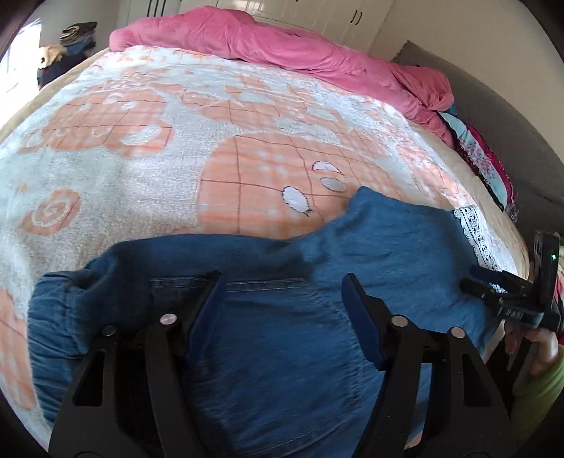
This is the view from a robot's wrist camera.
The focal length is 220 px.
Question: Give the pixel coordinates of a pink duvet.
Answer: column 282, row 42

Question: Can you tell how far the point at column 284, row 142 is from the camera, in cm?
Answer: 25.5 cm from the camera.

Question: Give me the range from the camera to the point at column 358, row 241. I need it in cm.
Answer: Depth: 17.0 cm.

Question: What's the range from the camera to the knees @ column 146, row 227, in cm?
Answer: I'd need a view that shows the knees, and this one doesn't.

